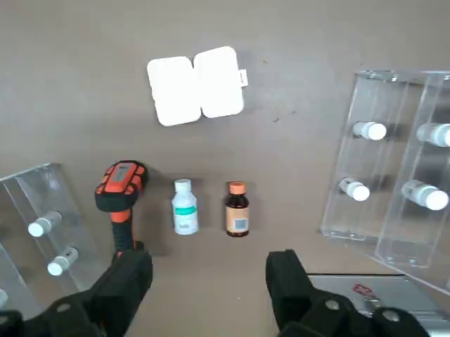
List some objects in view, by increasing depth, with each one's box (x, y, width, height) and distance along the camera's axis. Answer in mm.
1. white capped vial: [401, 180, 48, 31]; 402 mm
2. orange black barcode scanner: [95, 160, 53, 97]; 441 mm
3. white capped vial: [353, 121, 34, 19]; 444 mm
4. white capped vial: [339, 178, 31, 23]; 474 mm
5. white capped vial: [28, 211, 34, 26]; 495 mm
6. white plastic bottle: [172, 179, 26, 56]; 496 mm
7. brown glass bottle: [225, 182, 25, 55]; 500 mm
8. white capped vial: [47, 247, 31, 29]; 516 mm
9. clear acrylic rack: [321, 70, 129, 224]; 531 mm

